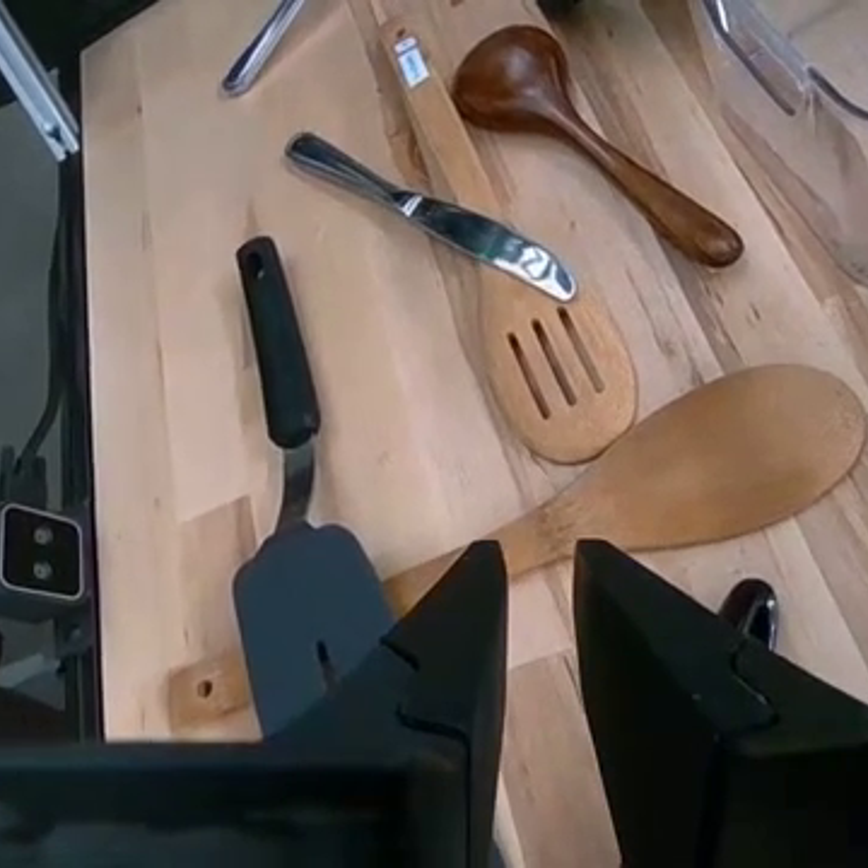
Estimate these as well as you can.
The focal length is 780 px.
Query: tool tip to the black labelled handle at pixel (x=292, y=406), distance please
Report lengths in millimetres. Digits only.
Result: 276
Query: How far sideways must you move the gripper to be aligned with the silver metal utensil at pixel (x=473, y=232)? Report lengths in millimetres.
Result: 11 to the left
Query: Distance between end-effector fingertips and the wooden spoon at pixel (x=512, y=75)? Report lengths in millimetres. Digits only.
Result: 346
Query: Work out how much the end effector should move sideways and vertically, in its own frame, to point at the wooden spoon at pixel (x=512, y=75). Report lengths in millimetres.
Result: 8 to the right, 88 up
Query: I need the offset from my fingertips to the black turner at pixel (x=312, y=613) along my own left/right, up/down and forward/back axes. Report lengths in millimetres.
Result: 75 to the left, 119 down, 170 forward
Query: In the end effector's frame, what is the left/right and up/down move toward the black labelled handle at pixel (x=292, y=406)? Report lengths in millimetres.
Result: 96 to the left, 60 down
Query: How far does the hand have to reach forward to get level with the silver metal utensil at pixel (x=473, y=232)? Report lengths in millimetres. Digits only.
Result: 287
